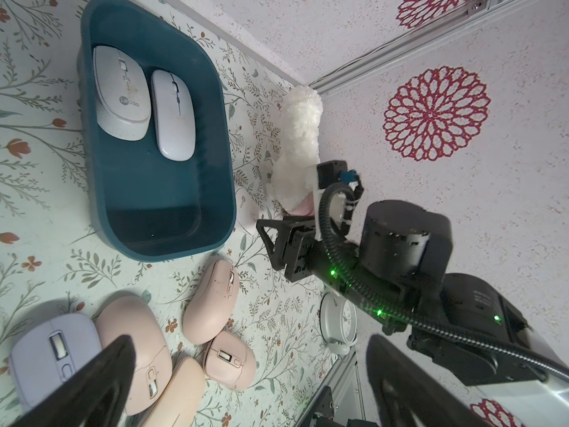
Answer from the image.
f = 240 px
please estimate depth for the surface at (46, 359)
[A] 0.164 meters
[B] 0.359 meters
[A]
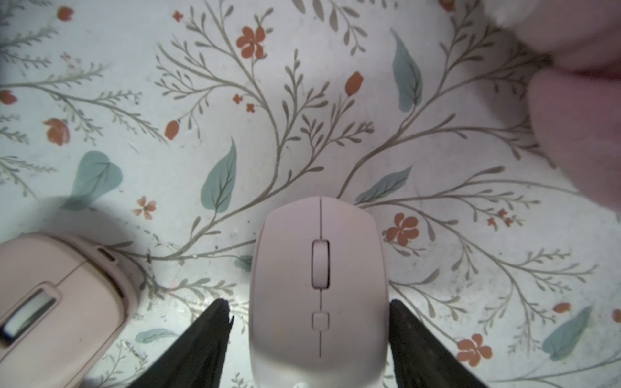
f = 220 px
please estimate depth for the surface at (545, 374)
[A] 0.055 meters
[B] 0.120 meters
[B]
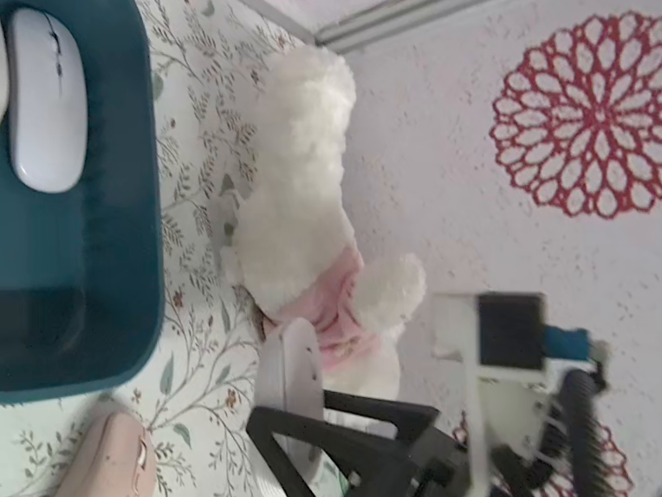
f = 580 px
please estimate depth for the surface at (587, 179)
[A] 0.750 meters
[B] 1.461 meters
[A]
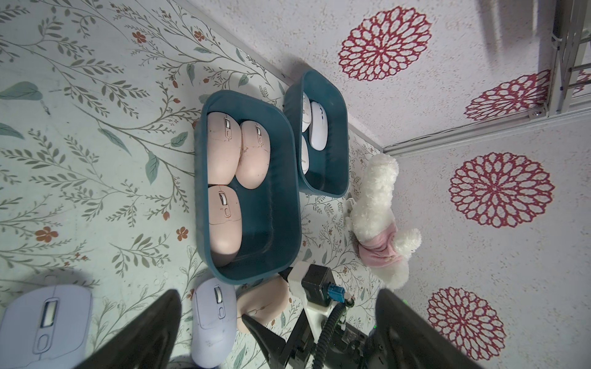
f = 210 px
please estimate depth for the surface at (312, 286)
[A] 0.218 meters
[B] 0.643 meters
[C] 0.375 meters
[A]
